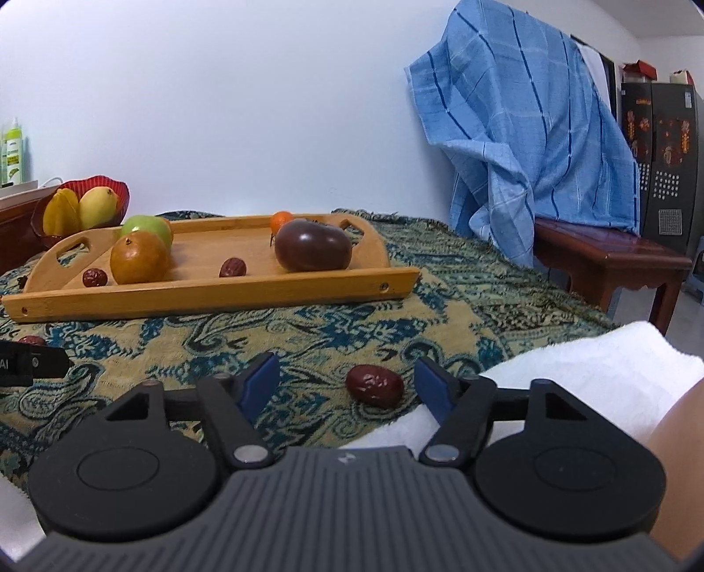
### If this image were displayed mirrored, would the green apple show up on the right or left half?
Right

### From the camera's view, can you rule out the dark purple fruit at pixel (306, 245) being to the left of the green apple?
Yes

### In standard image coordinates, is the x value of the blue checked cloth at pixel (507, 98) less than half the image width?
No

